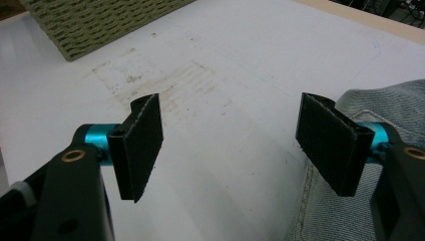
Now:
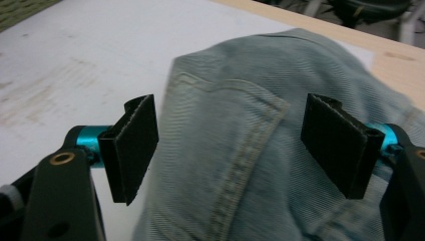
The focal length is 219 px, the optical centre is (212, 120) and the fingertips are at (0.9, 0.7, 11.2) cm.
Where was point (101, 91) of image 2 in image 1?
[221, 101]
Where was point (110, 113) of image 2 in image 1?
[229, 126]
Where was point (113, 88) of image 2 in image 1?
[233, 100]
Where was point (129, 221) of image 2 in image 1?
out of view
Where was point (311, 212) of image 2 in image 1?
out of view
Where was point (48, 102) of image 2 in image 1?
[171, 103]
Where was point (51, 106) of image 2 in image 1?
[173, 107]
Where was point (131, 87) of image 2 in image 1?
[251, 102]
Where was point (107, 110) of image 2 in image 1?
[227, 123]
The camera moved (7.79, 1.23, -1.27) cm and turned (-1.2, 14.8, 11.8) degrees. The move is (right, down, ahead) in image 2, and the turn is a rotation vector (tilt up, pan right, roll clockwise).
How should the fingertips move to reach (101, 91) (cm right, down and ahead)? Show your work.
Same point in image 1: (221, 101)
Lens distortion: small
Corrected for the turn = (221, 101) rotated by (1.2, -14.8, -11.8) degrees = (159, 100)
Parallax in x = 159 − 101 = 58 px
Pixels from centre = 159 − 212 = -53 px
Depth = (focal length × move right − pixels from centre × move ahead) / parallax = (219 × 7.79 − (-53) × (-1.27)) / 58 = (1706.01 − 67.31) / 58 = 1638.7 / 58 = 28.3 cm
Right of the camera = (x − centre x) × depth / focal length = (101 − 212) × 28.3 / 219 = -14.3 cm
Down from the camera = (y − centre y) × depth / focal length = (91 − 120) × 28.3 / 219 = -3.7 cm
From the fingertips = (right, down, depth) − fingertips = (-14.3, -3.7, 28.3) − (0.9, 0.7, 11.2) = (-15.2, -4.4, 17.1) cm
Between the fingers? no
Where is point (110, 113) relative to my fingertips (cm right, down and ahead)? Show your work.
Same point in image 1: (229, 126)
Lens distortion: small
Corrected for the turn = (229, 126) rotated by (1.2, -14.8, -11.8) degrees = (173, 124)
Parallax in x = 173 − 110 = 63 px
Pixels from centre = 173 − 212 = -39 px
Depth = (focal length × move right − pixels from centre × move ahead) / parallax = (219 × 7.79 − (-39) × (-1.27)) / 63 = (1706.01 − 49.53) / 63 = 1656.48 / 63 = 26.3 cm
Right of the camera = (x − centre x) × depth / focal length = (110 − 212) × 26.3 / 219 = -12.2 cm
Down from the camera = (y − centre y) × depth / focal length = (113 − 120) × 26.3 / 219 = -0.8 cm
From the fingertips = (right, down, depth) − fingertips = (-12.2, -0.8, 26.3) − (0.9, 0.7, 11.2) = (-13.1, -1.5, 15.1) cm
Between the fingers? no
